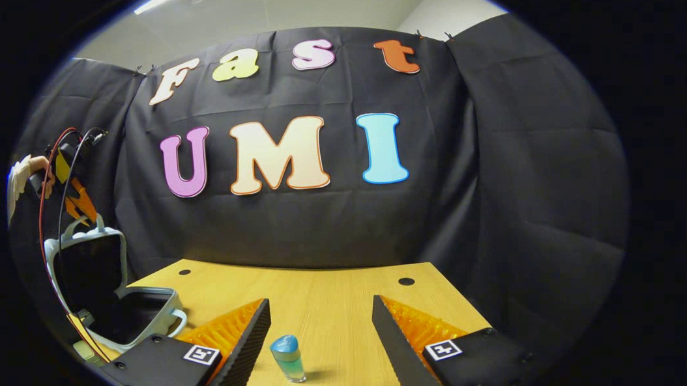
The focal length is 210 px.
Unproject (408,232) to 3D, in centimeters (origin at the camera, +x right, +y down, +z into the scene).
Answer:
(24.0, 15.7, 72.3)

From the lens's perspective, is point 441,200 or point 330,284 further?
point 441,200

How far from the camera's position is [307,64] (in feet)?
2.56

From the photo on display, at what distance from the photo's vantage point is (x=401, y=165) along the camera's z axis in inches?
28.65

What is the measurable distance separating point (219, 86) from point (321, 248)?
3.053ft

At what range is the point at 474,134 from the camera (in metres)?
0.74

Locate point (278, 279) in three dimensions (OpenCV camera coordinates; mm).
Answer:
(-217, 334, 625)

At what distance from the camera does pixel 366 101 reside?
75.3cm

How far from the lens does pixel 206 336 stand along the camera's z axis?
0.07m

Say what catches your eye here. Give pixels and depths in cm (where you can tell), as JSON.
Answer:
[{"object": "small blue-green bottle", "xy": [288, 358], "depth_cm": 18.8}, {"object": "wooden table", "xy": [333, 296], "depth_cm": 52.9}, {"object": "suitcase", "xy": [98, 283]}]

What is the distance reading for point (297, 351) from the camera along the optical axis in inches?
7.93

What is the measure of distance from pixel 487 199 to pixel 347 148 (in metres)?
0.61

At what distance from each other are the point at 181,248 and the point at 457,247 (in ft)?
3.91

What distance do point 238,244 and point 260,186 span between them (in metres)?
0.27

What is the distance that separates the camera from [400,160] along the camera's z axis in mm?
729

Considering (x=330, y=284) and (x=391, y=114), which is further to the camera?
(x=391, y=114)

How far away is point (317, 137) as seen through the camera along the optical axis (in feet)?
2.39

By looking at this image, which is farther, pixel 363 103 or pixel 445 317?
pixel 363 103
